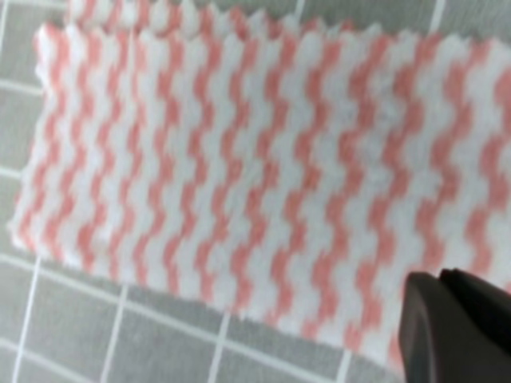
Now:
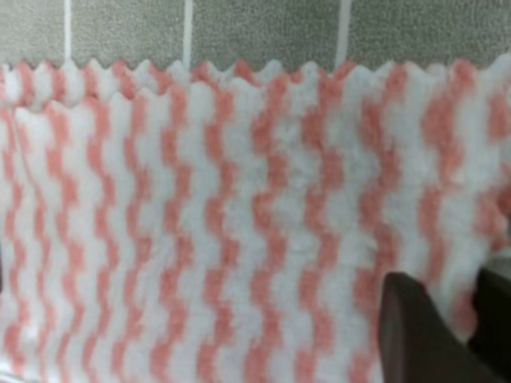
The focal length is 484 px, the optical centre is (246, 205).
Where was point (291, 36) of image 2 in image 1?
[395, 6]
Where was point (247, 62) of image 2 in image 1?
[354, 21]
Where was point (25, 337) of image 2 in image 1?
[97, 238]
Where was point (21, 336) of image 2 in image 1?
[94, 237]
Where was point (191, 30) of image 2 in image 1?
out of view
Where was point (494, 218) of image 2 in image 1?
out of view
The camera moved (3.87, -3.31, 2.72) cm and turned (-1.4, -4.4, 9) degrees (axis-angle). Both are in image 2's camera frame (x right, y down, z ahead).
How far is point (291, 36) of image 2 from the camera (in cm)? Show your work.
Same point in image 1: (395, 6)
Lens distortion: small
Without the rotation = (395, 6) rotated by (1.4, 4.4, -9) degrees = (403, -38)
Disparity in x = 403 - 291 = 112 px
Pixels from centre = 403 - 246 = 157 px
Depth = (focal length · move right - pixels from centre · move ahead) / disparity = (484 · 3.87 - 157 · 2.72) / 112 = (1873.08 - 427.04) / 112 = 1446.04 / 112 = 12.9 cm
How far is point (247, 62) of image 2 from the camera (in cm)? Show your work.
Same point in image 1: (354, 21)
Lens distortion: small
Without the rotation = (354, 21) rotated by (1.4, 4.4, -9) degrees = (363, -14)
Disparity in x = 363 - 247 = 116 px
Pixels from centre = 363 - 246 = 117 px
Depth = (focal length · move right - pixels from centre · move ahead) / disparity = (484 · 3.87 - 117 · 2.72) / 116 = (1873.08 - 318.24) / 116 = 1554.84 / 116 = 13.4 cm
